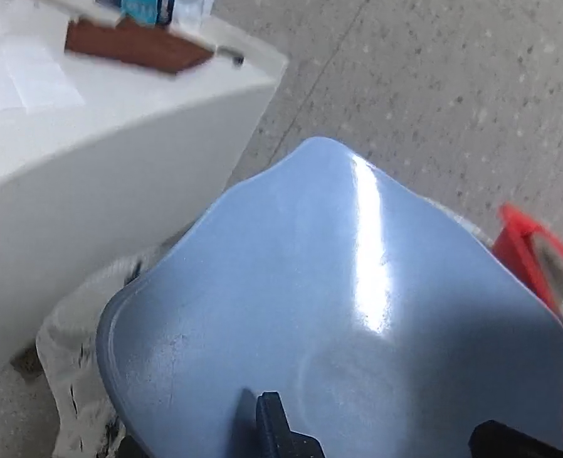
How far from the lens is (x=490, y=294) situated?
7.59 inches

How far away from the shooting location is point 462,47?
0.42 meters

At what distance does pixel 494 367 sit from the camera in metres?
0.18

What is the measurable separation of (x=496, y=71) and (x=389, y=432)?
0.44 m

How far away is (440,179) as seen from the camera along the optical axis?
0.51 meters

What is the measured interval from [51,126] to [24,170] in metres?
0.06

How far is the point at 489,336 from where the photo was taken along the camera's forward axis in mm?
186

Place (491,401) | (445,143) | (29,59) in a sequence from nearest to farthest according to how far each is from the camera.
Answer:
(491,401) < (29,59) < (445,143)

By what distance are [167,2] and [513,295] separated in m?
0.53

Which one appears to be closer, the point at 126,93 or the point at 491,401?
the point at 491,401

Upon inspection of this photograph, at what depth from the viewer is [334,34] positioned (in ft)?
1.60

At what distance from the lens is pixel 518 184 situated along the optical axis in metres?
0.45

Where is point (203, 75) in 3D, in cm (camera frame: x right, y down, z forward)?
(-8.9, -19.4, 46.5)

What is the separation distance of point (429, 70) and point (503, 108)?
102 mm

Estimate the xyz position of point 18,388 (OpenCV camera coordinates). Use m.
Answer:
(-0.580, 0.336, 0.688)

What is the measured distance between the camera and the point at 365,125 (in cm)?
52.9

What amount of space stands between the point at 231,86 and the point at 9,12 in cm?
39.3

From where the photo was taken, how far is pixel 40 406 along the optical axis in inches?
27.18

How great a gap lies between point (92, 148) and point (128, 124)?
1.75 inches

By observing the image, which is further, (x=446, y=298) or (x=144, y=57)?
(x=144, y=57)

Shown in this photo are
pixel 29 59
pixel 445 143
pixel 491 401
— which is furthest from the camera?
pixel 445 143

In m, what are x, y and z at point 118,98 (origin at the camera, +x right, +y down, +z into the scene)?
(-0.157, -0.139, 0.367)

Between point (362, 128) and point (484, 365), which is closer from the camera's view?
point (484, 365)
